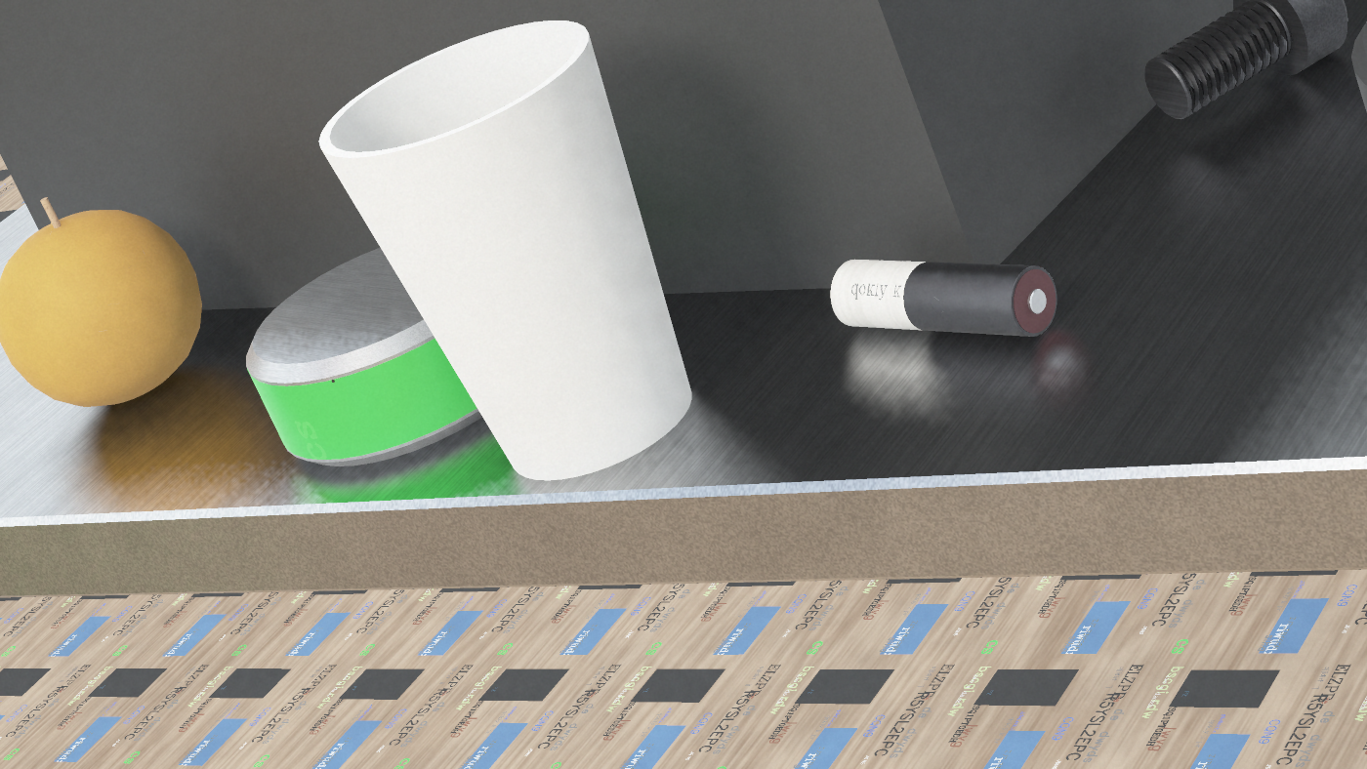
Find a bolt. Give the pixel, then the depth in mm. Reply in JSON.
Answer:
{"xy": [1244, 50], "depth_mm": 835}

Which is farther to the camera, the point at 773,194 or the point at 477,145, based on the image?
the point at 773,194

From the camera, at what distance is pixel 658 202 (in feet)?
2.83

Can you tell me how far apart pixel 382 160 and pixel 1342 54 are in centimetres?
28.9

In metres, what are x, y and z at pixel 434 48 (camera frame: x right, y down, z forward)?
(-0.074, -0.100, 0.881)

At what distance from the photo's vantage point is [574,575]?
798 mm

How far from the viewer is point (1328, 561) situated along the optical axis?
66.8 cm

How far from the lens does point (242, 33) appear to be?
930mm

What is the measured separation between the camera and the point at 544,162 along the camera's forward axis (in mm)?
749

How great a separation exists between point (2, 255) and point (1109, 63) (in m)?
0.51

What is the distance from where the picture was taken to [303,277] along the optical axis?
982mm

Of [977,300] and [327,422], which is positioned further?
[327,422]

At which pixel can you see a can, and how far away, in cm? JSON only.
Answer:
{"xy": [355, 369], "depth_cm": 83.2}

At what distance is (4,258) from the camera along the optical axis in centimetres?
116.9

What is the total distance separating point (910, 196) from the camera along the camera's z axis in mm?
803

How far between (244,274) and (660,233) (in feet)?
0.63

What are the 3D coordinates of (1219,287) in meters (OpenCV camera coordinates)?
(0.136, -0.025, 0.749)

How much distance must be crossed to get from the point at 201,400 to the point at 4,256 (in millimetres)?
258
